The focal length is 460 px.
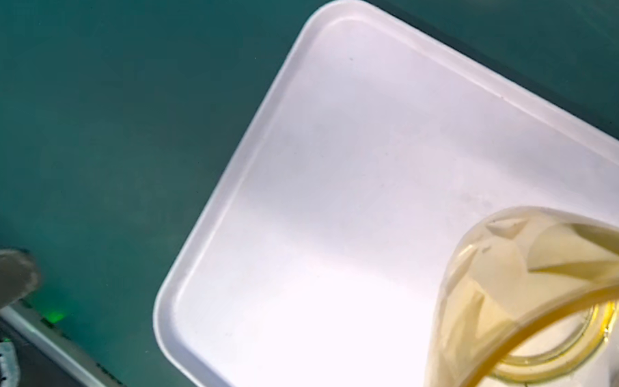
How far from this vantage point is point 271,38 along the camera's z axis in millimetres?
355

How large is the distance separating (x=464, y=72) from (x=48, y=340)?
1.219 ft

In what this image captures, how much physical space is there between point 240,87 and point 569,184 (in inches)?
9.61

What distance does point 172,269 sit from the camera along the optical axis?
37.9 cm

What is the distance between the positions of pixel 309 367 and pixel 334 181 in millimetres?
119

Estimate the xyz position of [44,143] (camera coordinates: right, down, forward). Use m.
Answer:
(-0.210, -0.040, 0.439)

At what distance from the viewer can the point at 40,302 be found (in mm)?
428

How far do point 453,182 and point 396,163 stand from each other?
1.59 inches

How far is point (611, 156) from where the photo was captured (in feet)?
0.815

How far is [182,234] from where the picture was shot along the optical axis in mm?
376

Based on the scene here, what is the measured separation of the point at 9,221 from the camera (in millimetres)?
448

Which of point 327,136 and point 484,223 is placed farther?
point 327,136

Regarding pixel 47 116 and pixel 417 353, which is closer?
pixel 417 353

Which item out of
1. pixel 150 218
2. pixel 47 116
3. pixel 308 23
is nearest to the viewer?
pixel 308 23

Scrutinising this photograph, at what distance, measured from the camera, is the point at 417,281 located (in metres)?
0.296

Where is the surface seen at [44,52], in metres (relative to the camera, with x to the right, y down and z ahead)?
(-0.217, -0.114, 0.447)

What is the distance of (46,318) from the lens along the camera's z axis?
1.394 ft
